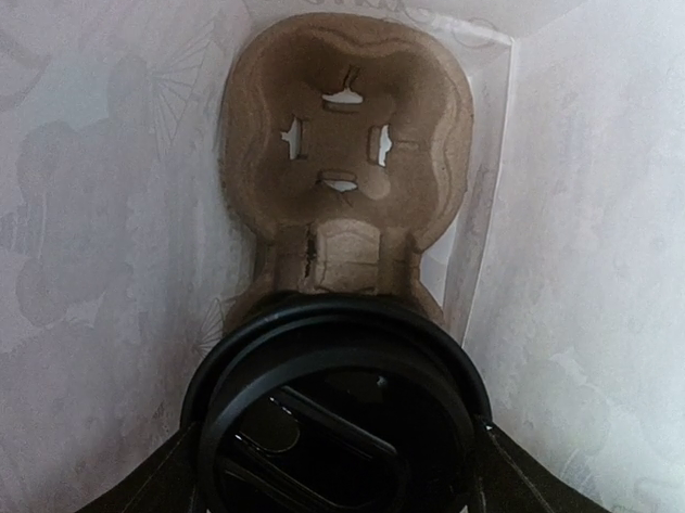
Checking: how far is pixel (x=303, y=434) from my camera right now?
Options: 123 mm | 84 mm | 179 mm
Answer: 84 mm
Along the viewing direction, how far away is pixel (x=216, y=412)?
Options: 39 mm | 79 mm
Answer: 79 mm
what is distance of pixel (x=341, y=441) to the camera
Options: 175 mm | 41 mm | 20 mm | 84 mm
Answer: 84 mm
Pixel (x=243, y=423): more than 40 mm from the lens or not?
Options: Yes | No
Answer: Yes
Is pixel (x=256, y=400) out past 130 mm from the camera?
Options: Yes | No
Answer: No
Give the depth of pixel (x=459, y=458) relative to the camera.
Options: 43 mm | 84 mm
Answer: 84 mm
